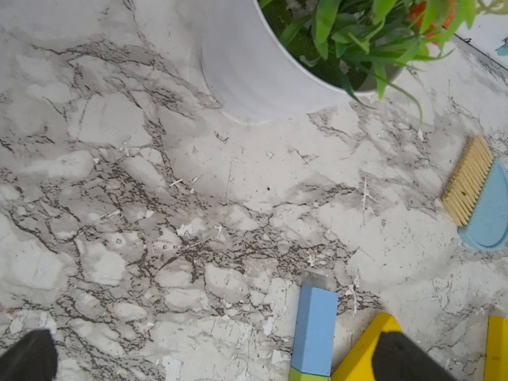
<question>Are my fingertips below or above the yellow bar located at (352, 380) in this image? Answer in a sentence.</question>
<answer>In the image, the fingertips are above the yellow bar located at (352, 380).</answer>
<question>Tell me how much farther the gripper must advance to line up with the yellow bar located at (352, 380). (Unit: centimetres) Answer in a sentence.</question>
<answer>Along the gripper's pointing direction, the yellow bar located at (352, 380) lies ahead of the fingertips by 11 cm.</answer>
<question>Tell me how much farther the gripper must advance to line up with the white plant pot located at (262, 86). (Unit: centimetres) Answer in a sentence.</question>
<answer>Along the gripper's pointing direction, the white plant pot located at (262, 86) lies ahead of the fingertips by 15 cm.</answer>
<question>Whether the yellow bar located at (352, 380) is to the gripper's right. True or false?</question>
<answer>True</answer>
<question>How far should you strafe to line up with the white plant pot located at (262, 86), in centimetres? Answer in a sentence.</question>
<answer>The left/right gap between the gripper fingers and the white plant pot located at (262, 86) measures 3 cm right.</answer>
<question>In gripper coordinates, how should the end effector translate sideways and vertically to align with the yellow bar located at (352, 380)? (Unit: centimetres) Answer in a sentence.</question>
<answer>Aligning the claw with the yellow bar located at (352, 380) in the tool frame takes 12 cm right and 19 cm down.</answer>
